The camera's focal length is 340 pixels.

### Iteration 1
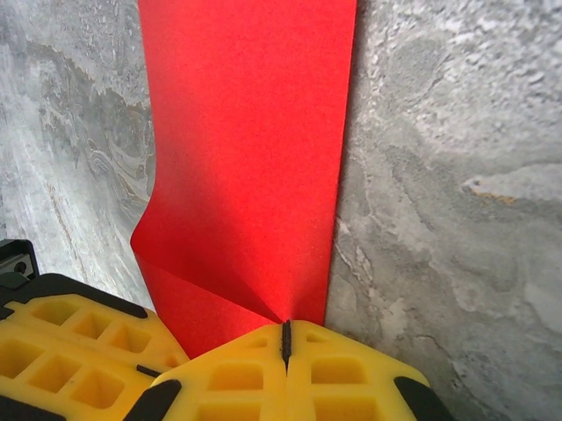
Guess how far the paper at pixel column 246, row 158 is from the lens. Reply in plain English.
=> The z-distance from the camera to the paper at pixel column 246, row 158 is 9.9 cm.
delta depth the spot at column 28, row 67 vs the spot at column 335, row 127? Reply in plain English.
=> Depth-wise, the spot at column 28, row 67 exceeds the spot at column 335, row 127 by 21.1 cm.
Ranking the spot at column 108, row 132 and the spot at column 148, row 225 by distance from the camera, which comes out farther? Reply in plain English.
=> Of the spot at column 108, row 132 and the spot at column 148, row 225, the more remote from the camera is the spot at column 108, row 132.

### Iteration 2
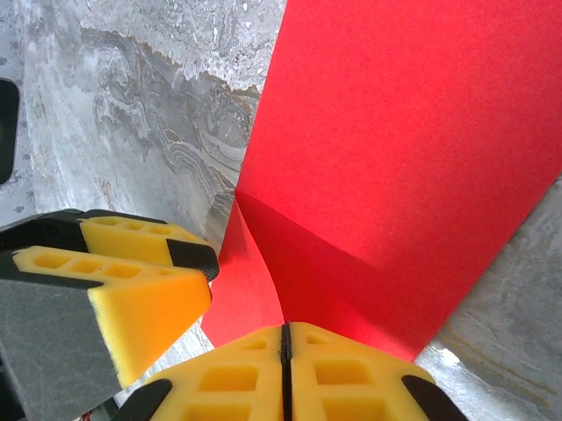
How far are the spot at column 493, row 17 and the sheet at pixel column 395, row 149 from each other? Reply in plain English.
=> Measured point to point, the spot at column 493, row 17 and the sheet at pixel column 395, row 149 are 3.6 cm apart.
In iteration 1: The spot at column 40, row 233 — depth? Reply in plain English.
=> Looking through the camera, the spot at column 40, row 233 is about 34.8 cm away.
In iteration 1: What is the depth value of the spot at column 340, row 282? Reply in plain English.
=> The distance between the lens and the spot at column 340, row 282 is 8.4 cm.
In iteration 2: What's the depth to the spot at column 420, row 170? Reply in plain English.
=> The estimated depth of the spot at column 420, row 170 from the camera is 9.0 cm.
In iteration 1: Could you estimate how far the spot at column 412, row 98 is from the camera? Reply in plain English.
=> The camera is separated from the spot at column 412, row 98 by 6.6 cm.
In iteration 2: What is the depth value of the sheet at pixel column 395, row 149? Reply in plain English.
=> The camera sees the sheet at pixel column 395, row 149 at a depth of 9.4 cm.
